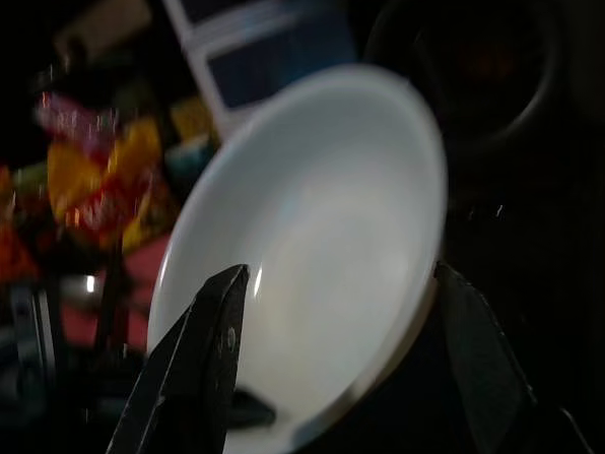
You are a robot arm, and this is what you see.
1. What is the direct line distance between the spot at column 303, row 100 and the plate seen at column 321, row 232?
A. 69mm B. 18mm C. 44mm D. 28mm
A.
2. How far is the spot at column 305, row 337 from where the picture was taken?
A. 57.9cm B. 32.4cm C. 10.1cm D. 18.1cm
D.
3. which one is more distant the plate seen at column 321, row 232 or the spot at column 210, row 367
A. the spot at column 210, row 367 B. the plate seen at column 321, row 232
B.
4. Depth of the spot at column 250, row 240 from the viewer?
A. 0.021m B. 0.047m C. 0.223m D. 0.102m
C.
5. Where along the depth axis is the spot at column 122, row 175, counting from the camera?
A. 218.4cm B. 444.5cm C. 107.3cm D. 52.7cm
D.
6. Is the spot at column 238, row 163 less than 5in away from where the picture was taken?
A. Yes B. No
B.
